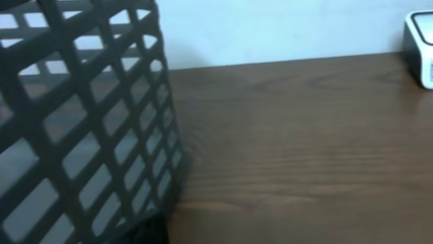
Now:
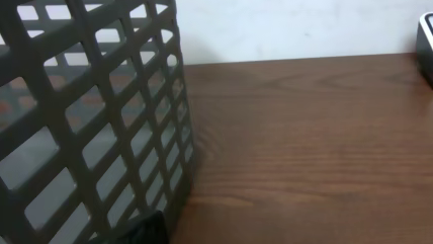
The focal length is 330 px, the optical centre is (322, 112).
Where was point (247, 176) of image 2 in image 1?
[236, 180]
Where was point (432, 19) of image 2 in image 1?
[418, 18]
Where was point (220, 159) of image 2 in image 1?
[208, 163]
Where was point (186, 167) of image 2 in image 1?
[174, 173]
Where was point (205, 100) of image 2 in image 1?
[193, 105]
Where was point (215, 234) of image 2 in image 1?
[206, 239]
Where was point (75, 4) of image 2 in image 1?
[52, 12]
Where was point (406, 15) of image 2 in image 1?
[393, 15]
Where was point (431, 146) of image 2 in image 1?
[419, 144]
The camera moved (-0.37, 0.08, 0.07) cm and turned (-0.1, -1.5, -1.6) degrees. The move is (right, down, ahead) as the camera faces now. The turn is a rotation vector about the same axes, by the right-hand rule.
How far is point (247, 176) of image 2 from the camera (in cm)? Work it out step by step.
Same point in image 1: (236, 180)
Lens distortion: small
Without the rotation = (236, 180) rotated by (0.1, 1.5, 1.6) degrees = (243, 177)
Parallax in x = 243 - 247 = -4 px, too small to triangulate
Estimated depth ~ 34.9 cm
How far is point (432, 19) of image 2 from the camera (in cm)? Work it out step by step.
Same point in image 1: (418, 18)
Lens distortion: small
Without the rotation = (418, 18) rotated by (0.1, 1.5, 1.6) degrees = (430, 19)
Parallax in x = 430 - 432 = -2 px, too small to triangulate
Estimated depth ~ 51.2 cm
